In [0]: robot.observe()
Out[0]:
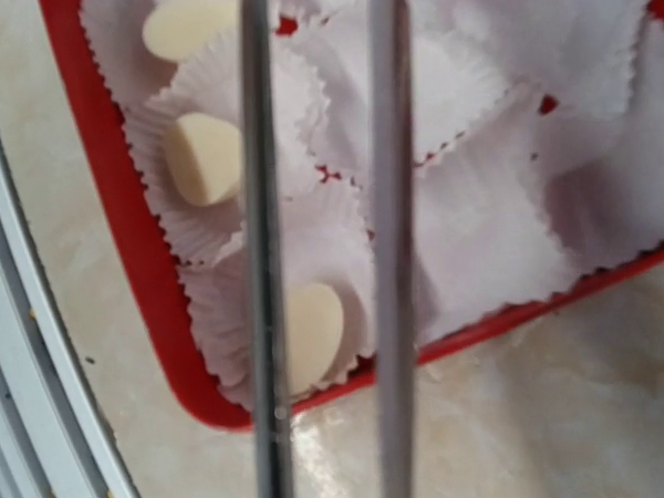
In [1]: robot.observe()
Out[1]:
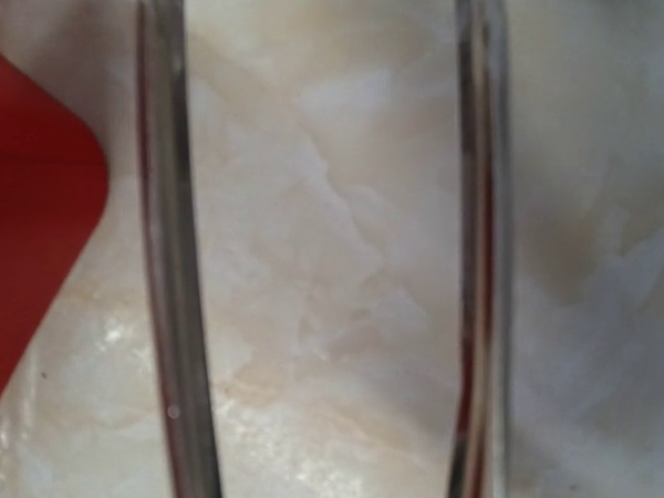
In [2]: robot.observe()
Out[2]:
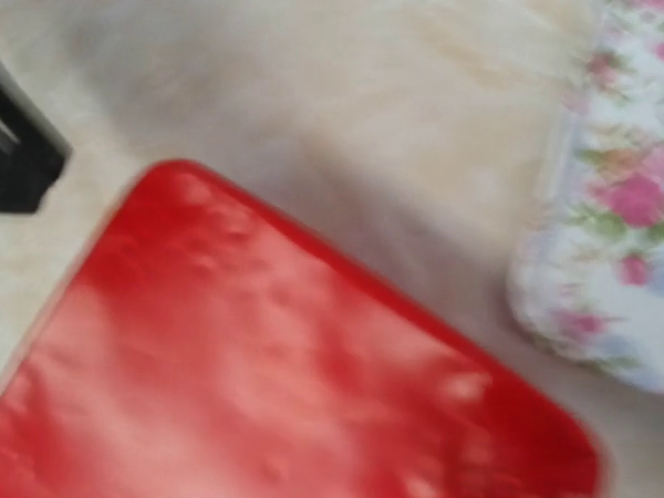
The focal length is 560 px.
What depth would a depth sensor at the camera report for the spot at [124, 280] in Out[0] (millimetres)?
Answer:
~219 mm
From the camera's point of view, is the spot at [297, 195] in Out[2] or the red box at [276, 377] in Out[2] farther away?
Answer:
the spot at [297, 195] in Out[2]
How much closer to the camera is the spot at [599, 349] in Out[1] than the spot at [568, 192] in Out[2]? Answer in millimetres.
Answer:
94 mm
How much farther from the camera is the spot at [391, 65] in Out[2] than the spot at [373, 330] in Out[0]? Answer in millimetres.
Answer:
80 mm
